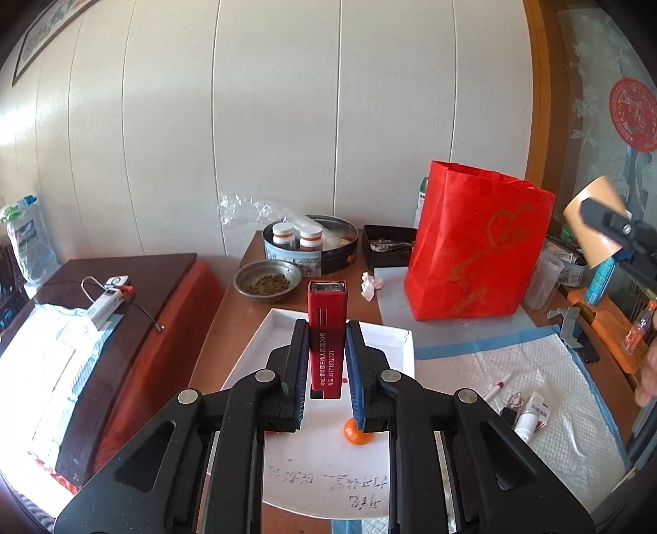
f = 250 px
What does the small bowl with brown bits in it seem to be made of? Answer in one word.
Metal
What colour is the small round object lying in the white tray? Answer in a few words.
Orange
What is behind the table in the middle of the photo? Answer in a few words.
A pale panelled wall
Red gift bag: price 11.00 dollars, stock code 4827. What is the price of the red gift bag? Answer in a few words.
11.00 dollars
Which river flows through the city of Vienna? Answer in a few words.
The Danube
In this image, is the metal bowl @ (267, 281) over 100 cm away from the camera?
no
